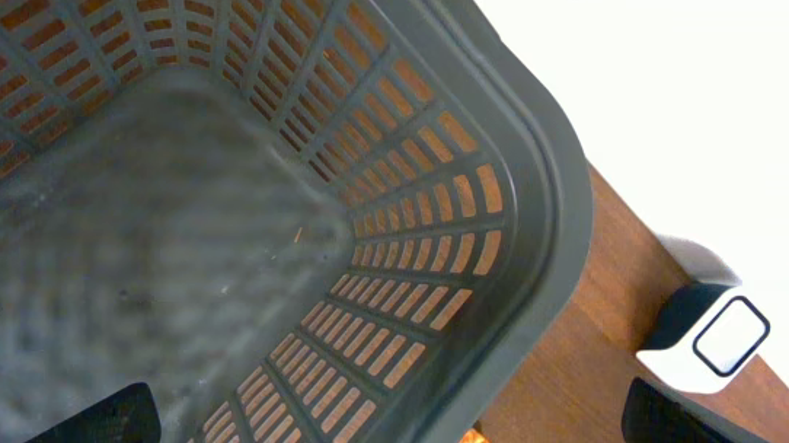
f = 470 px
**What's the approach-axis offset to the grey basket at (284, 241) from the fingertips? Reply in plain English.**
The gripper's remaining advance to be level with the grey basket at (284, 241) is 30.8 centimeters.

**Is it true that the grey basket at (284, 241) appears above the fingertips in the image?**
Yes.

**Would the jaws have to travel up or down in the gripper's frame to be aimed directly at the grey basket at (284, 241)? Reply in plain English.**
To aim directly at the grey basket at (284, 241), the end effector must shift, in its own frame, down.

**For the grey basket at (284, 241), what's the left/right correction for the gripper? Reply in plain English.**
For the fingers to line up with the grey basket at (284, 241), the hand should shift 9.8 centimeters left.

